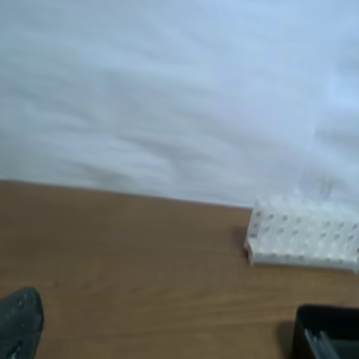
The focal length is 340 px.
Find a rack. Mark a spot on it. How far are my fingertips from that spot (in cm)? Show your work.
Where the fingertips would meet: at (206, 309), depth ≈ 9.7 cm
Rack: at (311, 235), depth ≈ 49.2 cm
Forward = object depth - fingertip depth = 49.2 - 9.7 = 39.5 cm
Right of the fingertips ≈ 15.3 cm
Down from the fingertips ≈ 3.8 cm
Distance = √(forward² + right² + down²) = √(39.5² + 15.3² + 3.8²) = 42.5 cm
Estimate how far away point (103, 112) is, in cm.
58.5
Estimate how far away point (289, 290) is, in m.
0.46
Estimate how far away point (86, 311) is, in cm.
36.1
